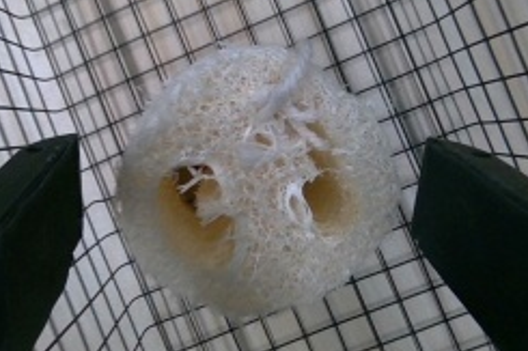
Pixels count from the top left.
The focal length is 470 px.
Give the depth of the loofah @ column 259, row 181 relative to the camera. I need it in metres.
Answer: I'd say 0.100 metres.
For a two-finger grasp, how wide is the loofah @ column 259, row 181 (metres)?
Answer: Best guess: 0.059 metres.
